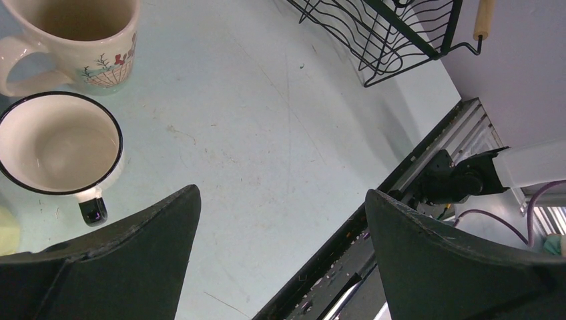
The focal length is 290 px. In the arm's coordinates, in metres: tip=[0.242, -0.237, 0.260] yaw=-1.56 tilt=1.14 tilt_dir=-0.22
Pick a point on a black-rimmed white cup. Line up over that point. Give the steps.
Black-rimmed white cup: at (61, 143)
Going straight down, the gripper lands at: (197, 210)
Offset right in the image ≈ -0.150 m
Offset up in the image ≈ 0.071 m
Image right, in the arm's axes = (cos(yaw), sin(yaw)) = (cos(-1.56), sin(-1.56)) = (0.011, -1.000)
Image up, in the arm's axes = (-sin(yaw), cos(yaw)) = (1.000, 0.011)
Move = offset right * image right + offset up * image up = -0.150 * (0.011, -1.000) + 0.071 * (1.000, 0.011) = (0.069, 0.151) m
Goal = tip + move = (0.242, -0.237) + (0.069, 0.151) = (0.311, -0.086) m
Distance to move = sqrt(0.069^2 + 0.151^2) = 0.166 m
Lined up to begin with (within 0.02 m)? 0.166 >= 0.02, so no
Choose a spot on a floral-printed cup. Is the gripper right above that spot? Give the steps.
Floral-printed cup: at (63, 26)
Going straight down, the gripper lands at: (197, 210)
Offset right in the image ≈ -0.151 m
Offset up in the image ≈ 0.181 m
Image right, in the arm's axes = (cos(yaw), sin(yaw)) = (cos(-1.56), sin(-1.56)) = (0.011, -1.000)
Image up, in the arm's axes = (-sin(yaw), cos(yaw)) = (1.000, 0.011)
Move = offset right * image right + offset up * image up = -0.151 * (0.011, -1.000) + 0.181 * (1.000, 0.011) = (0.179, 0.153) m
Goal = tip + move = (0.242, -0.237) + (0.179, 0.153) = (0.421, -0.084) m
Distance to move = sqrt(0.179^2 + 0.153^2) = 0.235 m
Lined up (within 0.02 m)? 0.235 >= 0.02, so no
